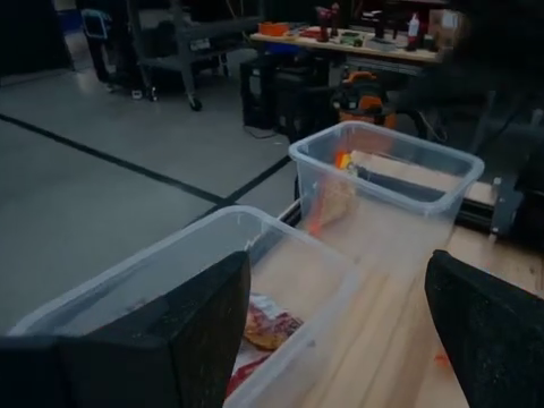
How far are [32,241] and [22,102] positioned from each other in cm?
242.3

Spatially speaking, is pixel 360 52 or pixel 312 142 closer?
pixel 312 142

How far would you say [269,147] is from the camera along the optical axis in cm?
292.3

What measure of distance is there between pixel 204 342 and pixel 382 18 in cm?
361.5

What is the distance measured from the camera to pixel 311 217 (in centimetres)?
62.4

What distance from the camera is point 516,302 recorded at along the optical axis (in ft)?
0.221

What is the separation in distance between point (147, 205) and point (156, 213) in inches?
4.35

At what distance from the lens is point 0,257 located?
6.291ft

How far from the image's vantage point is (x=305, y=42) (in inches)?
116.39

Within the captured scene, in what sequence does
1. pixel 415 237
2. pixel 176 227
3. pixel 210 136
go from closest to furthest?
1. pixel 415 237
2. pixel 176 227
3. pixel 210 136

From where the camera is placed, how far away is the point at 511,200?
606 millimetres

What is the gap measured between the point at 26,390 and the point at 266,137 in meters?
3.099

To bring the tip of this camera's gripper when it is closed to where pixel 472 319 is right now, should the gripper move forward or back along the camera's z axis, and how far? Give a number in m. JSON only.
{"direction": "back", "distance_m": 0.031}

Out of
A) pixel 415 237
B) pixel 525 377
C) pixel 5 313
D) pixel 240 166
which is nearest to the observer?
pixel 525 377

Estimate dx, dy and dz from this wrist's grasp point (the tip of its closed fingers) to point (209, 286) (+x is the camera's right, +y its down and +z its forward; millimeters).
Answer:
(-35, -2, -25)

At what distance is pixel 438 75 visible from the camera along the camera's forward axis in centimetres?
28.0

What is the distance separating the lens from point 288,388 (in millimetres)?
399

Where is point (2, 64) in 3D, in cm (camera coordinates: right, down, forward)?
(-262.4, -137.3, 388.8)

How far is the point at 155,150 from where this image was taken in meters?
2.905

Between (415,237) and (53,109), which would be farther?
(53,109)

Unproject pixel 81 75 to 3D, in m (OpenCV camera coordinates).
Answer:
(-2.208, -1.498, 4.519)

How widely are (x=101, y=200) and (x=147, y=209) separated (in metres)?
0.312

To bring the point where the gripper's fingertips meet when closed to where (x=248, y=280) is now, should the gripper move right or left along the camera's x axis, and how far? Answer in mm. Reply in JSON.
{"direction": "left", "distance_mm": 28}

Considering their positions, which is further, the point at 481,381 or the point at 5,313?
the point at 5,313

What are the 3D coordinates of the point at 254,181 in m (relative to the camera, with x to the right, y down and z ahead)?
(-0.110, -0.147, 2.492)

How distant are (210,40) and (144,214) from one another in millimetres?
2381

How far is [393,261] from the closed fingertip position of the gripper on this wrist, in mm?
445
